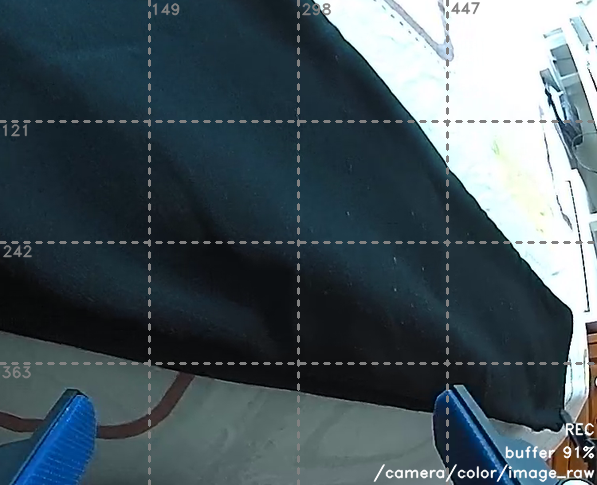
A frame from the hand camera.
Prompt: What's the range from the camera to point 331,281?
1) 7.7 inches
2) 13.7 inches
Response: 1

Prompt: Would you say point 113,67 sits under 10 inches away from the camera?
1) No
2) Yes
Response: 2

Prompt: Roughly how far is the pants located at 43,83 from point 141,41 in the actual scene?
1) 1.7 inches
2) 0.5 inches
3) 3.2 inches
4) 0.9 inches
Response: 1

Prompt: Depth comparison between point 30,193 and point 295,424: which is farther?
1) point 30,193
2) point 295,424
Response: 2

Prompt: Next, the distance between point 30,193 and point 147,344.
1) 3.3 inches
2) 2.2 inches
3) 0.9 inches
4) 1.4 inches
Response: 2

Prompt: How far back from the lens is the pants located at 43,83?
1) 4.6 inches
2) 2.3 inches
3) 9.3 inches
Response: 1

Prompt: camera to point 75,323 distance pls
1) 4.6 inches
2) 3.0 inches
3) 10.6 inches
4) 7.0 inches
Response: 1

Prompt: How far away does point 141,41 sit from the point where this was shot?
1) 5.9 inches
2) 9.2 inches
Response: 1

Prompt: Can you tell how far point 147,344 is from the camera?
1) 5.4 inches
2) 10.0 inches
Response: 1

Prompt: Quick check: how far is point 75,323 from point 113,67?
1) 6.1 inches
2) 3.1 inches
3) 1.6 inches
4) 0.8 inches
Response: 2

